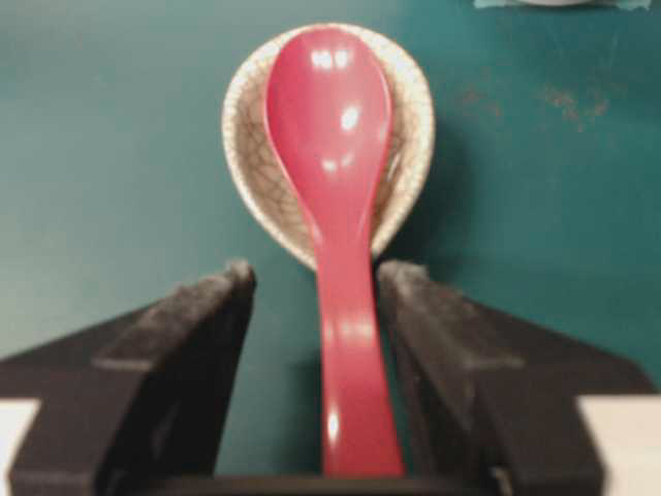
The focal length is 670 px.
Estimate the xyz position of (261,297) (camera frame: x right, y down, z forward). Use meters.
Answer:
(-0.019, 0.012, 0.202)

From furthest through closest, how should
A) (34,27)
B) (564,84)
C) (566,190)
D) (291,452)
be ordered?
(34,27) → (564,84) → (566,190) → (291,452)

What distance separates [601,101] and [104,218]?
0.17 meters

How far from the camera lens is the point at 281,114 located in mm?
206

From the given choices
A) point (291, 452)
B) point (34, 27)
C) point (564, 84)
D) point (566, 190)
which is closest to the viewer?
point (291, 452)

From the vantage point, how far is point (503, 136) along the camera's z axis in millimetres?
228

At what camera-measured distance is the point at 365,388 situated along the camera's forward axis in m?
0.15

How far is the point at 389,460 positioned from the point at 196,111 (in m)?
0.15

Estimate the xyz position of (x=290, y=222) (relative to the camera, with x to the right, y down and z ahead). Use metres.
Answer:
(-0.010, -0.010, 0.197)

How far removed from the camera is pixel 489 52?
0.25 meters

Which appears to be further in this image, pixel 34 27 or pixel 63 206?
pixel 34 27

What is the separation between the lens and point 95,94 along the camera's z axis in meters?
0.25

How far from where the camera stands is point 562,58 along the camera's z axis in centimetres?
24.5

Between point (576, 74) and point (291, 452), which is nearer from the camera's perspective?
point (291, 452)

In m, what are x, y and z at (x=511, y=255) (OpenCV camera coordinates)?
(0.056, -0.001, 0.204)

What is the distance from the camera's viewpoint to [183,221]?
21.8 centimetres

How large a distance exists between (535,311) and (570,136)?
69mm

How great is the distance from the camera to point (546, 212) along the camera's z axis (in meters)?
0.21

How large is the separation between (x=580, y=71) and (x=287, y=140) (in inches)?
4.53

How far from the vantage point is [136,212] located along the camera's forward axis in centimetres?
22.1

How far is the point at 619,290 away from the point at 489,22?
12.0 cm

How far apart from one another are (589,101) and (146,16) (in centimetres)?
17.4

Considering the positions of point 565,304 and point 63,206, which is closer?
point 565,304
